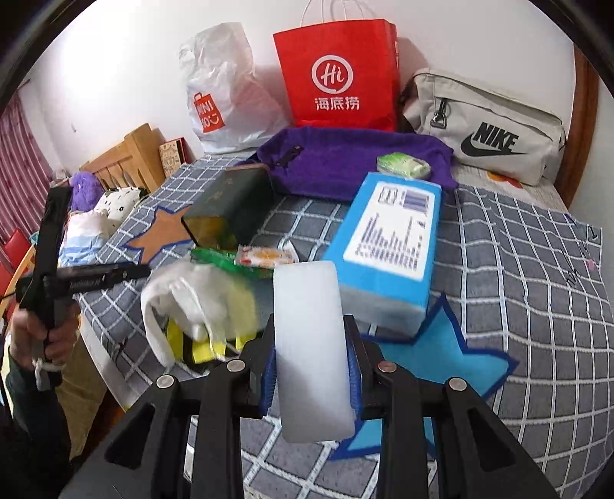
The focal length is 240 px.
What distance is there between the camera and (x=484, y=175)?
337 mm

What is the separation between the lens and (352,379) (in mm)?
77

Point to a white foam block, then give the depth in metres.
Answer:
(310, 345), 0.091 metres

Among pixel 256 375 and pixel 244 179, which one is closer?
pixel 256 375

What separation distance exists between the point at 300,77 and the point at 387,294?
0.466 metres

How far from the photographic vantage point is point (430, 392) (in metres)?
0.065

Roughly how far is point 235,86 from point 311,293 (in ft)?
1.591

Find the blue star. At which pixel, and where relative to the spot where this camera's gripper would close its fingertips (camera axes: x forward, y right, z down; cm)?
(441, 361), offset (3.6, 10.8, 4.8)

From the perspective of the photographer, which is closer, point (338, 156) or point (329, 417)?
point (329, 417)

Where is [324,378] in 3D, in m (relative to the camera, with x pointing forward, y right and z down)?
(0.085, 0.005, 0.046)

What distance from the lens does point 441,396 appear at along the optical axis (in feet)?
0.202

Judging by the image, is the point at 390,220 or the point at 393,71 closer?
the point at 390,220

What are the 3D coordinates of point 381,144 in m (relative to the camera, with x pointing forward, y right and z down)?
(0.407, 0.135, -0.227)

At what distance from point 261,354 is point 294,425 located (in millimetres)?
33

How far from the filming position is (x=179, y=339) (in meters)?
0.196

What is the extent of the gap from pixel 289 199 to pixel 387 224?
0.185 meters

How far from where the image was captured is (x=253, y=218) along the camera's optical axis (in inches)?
11.68

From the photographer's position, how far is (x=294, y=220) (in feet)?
1.021

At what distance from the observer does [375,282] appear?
0.166m
